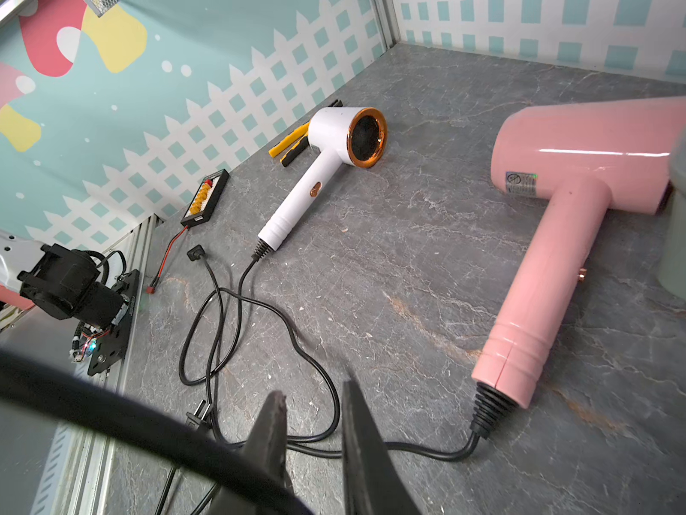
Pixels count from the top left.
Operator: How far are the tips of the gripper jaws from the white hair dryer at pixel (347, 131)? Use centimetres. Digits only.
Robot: 35.5
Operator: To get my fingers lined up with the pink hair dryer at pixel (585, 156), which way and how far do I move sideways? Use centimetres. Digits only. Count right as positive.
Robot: 20.4
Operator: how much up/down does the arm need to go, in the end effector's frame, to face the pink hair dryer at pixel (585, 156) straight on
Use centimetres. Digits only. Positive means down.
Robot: -5.0
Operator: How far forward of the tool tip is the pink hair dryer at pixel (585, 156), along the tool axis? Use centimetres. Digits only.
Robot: 15.9
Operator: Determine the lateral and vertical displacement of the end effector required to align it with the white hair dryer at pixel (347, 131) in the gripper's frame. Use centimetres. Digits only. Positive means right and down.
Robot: (4.9, -4.7)
